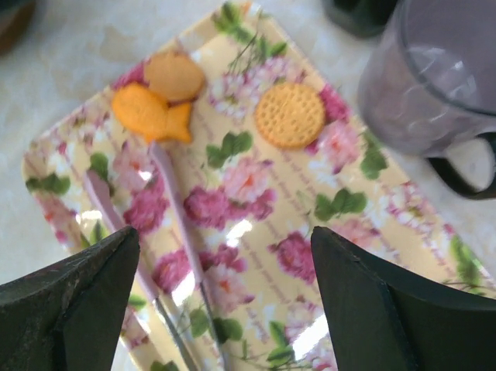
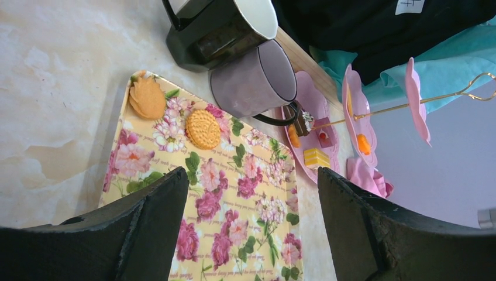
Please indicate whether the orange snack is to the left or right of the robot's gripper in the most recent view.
right
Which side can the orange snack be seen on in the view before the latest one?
left
